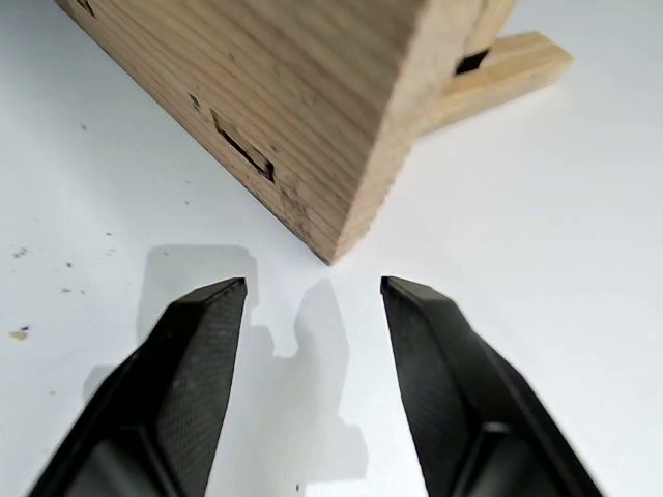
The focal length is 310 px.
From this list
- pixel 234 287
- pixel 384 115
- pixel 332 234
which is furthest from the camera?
pixel 332 234

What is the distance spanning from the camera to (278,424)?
11.6cm

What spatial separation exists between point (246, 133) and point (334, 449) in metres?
0.12

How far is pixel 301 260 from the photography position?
0.14 meters

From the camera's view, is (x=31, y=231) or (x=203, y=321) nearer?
(x=203, y=321)

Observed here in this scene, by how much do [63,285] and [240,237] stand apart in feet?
0.23

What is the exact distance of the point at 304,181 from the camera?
0.11 m

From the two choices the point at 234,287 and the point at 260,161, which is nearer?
the point at 234,287

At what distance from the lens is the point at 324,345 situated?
0.424 feet

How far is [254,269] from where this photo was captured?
0.14m

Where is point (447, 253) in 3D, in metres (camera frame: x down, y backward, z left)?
(-0.006, -0.150, -0.057)

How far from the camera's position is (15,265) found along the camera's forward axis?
125mm

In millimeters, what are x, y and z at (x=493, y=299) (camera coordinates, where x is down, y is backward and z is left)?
(15, -144, -76)

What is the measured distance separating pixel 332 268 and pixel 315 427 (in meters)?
0.06

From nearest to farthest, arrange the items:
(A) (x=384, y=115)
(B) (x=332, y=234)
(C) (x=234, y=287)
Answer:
(A) (x=384, y=115), (C) (x=234, y=287), (B) (x=332, y=234)

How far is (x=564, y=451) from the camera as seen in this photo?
0.181 feet

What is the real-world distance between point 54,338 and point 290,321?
0.289ft

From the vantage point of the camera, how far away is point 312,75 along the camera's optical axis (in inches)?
2.85

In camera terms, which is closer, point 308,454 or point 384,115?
point 384,115

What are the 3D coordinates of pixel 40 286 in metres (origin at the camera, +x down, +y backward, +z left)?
(0.008, -0.124, 0.113)

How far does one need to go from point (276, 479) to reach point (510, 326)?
0.11 meters

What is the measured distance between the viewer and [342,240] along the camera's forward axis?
12.0cm

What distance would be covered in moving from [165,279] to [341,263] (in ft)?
0.25
